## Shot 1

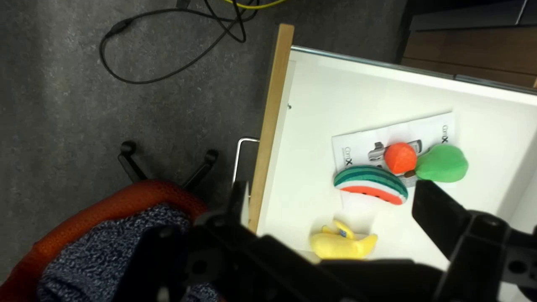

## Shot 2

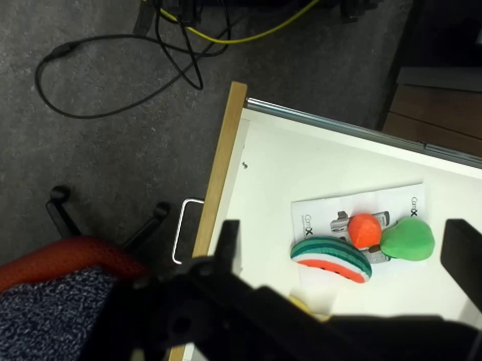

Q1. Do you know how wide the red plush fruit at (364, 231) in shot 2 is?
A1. 4.9 centimetres

